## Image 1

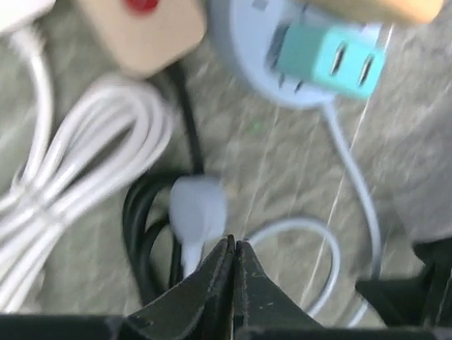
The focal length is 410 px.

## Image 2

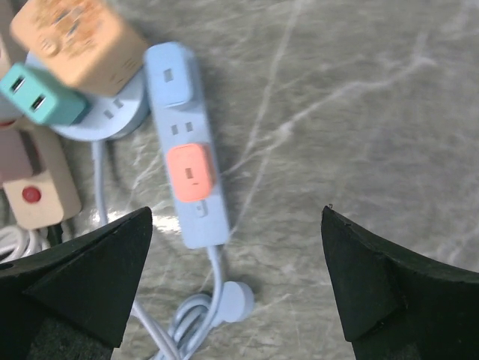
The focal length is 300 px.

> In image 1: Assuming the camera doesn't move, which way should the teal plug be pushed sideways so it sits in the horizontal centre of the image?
left
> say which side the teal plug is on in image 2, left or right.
left
